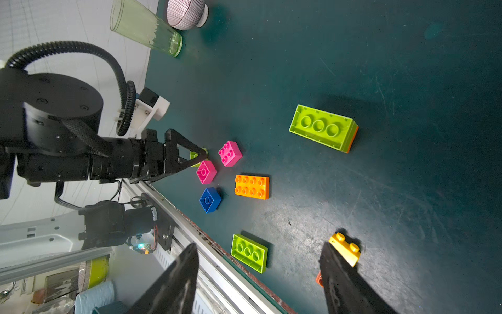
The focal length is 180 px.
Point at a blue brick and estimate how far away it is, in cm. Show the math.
Pixel: (210, 200)
Opposite edges: (204, 190), (215, 209)
Span in the image = √((215 - 204)² + (209 - 190)²) = 22 px
Physical span ≈ 4.1 cm
Distance = focal length · physical span / span in the image = 180 · 4.1 / 22 = 33.5 cm
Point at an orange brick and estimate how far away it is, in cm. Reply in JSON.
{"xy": [251, 186], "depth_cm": 28.4}
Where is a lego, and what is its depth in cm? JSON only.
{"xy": [330, 129], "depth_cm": 19.5}
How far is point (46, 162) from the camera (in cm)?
19.9
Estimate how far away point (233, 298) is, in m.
0.294
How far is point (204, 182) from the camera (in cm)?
34.5
